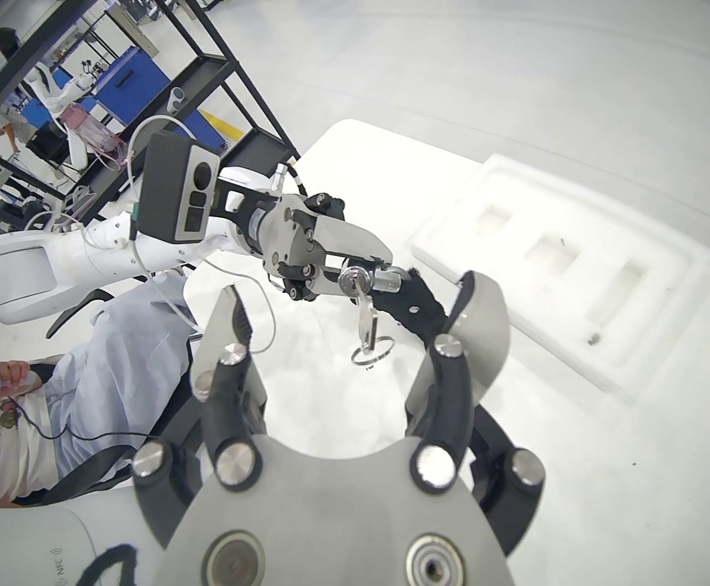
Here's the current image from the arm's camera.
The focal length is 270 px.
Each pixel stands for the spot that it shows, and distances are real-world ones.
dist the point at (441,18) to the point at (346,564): 105 inches
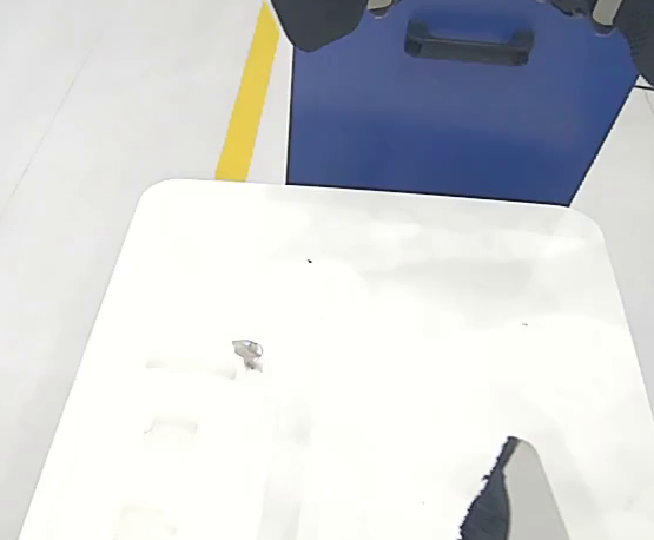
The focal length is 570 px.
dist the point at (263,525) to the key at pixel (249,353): 7 inches
